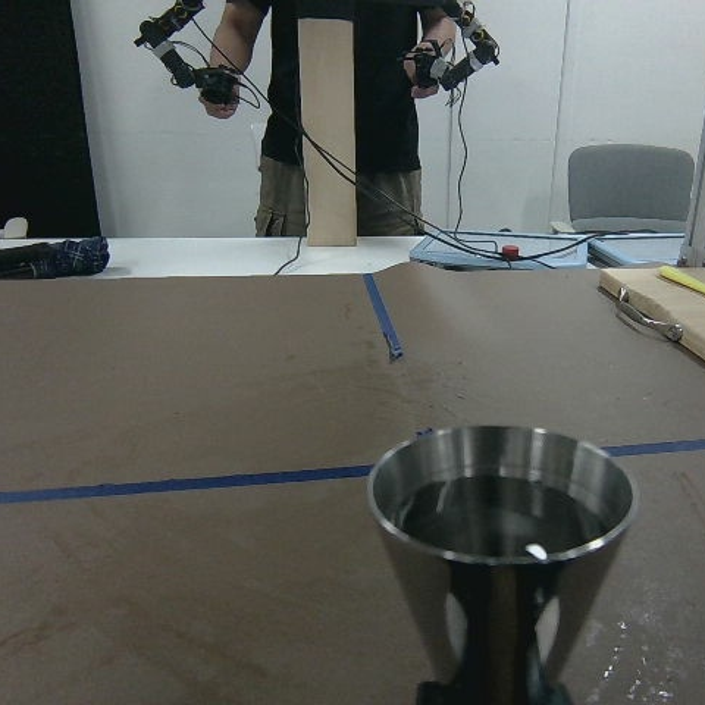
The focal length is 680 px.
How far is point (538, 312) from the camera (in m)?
0.62
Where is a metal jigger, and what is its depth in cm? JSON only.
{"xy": [504, 522], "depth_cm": 19.2}
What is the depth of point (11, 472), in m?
0.34
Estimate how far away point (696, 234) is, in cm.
75.0
